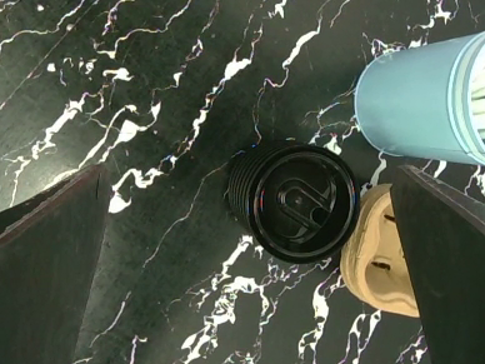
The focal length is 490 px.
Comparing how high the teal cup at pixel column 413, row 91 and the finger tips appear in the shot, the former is higher.
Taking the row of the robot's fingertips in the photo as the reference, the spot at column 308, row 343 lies below it.
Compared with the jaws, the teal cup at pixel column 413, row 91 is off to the right.
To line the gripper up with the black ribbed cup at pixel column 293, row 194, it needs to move 32 mm to the right.
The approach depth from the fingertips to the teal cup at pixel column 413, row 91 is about 187 mm.
